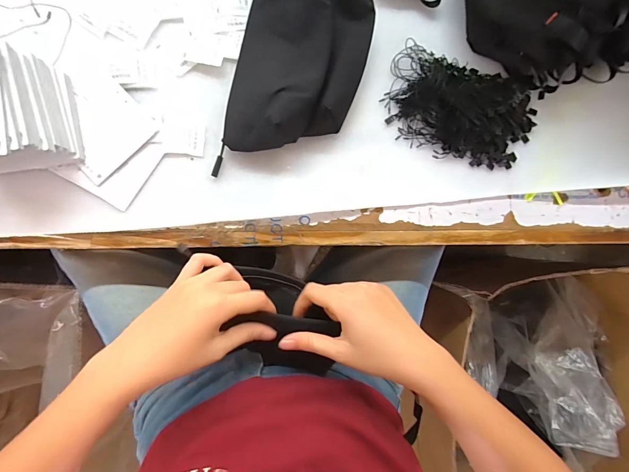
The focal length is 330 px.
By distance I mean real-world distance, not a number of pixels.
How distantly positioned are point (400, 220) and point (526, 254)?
1000 millimetres

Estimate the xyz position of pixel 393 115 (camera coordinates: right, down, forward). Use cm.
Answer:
(9.2, -14.1, 39.1)

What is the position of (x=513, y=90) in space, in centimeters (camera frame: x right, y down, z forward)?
(24.3, -17.8, 40.9)

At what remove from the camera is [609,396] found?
0.690 m

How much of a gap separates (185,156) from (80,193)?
117 millimetres

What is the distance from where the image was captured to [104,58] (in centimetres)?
35.4

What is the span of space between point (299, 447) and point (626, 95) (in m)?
0.529

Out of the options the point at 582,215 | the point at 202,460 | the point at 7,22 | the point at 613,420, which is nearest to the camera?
the point at 202,460

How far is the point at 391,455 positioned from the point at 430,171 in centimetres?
29.7

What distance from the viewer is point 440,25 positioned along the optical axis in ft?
1.309

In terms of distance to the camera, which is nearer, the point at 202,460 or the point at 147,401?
the point at 202,460

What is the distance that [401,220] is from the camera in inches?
15.74

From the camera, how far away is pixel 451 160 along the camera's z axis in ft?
1.307

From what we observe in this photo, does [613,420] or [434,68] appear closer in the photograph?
[434,68]

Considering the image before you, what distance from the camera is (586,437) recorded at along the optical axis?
663mm

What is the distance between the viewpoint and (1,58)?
28.2 cm

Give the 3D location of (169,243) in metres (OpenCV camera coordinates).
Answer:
(-0.163, 0.009, 0.377)

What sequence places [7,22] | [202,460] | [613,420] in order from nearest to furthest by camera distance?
1. [202,460]
2. [7,22]
3. [613,420]

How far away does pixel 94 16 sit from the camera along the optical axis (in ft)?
1.179

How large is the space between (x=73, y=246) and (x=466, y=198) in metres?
0.453

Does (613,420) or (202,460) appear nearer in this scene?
(202,460)

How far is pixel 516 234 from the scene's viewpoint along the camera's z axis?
41.4 cm

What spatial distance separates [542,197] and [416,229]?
16.7cm
